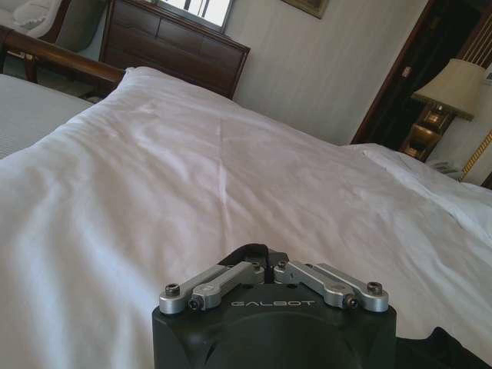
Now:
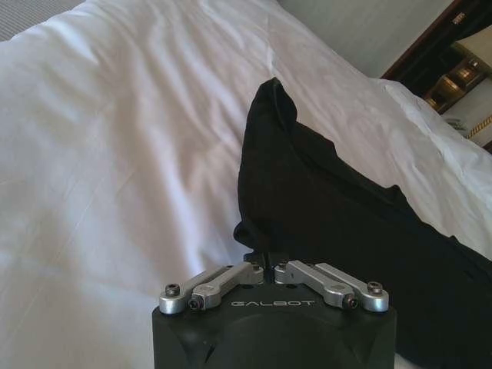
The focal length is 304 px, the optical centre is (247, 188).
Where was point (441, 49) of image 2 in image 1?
[401, 100]
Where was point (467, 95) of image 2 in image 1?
[444, 137]
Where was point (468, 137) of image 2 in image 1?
[461, 179]
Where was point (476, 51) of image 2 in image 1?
[437, 97]
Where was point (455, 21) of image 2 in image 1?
[405, 75]
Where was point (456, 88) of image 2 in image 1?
[430, 133]
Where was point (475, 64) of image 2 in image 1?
[440, 108]
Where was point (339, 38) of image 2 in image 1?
[303, 112]
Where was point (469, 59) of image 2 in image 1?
[431, 105]
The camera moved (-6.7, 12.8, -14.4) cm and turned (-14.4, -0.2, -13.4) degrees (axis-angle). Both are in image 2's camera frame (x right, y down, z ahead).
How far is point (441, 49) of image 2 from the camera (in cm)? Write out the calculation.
Match in image 1: (401, 100)
Lens distortion: small
With the camera's turn undone = (401, 100) rotated by (14.4, 0.2, 13.4) degrees = (445, 54)
Parallax in y = 54 - 49 = 5 px, too small to triangulate
Estimated depth ≈ 313.0 cm
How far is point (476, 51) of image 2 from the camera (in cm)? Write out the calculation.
Match in image 1: (437, 97)
Lens distortion: small
With the camera's turn undone = (437, 97) rotated by (14.4, 0.2, 13.4) degrees = (484, 60)
Parallax in y = 60 - 51 = 9 px, too small to triangulate
Estimated depth ≈ 202.5 cm
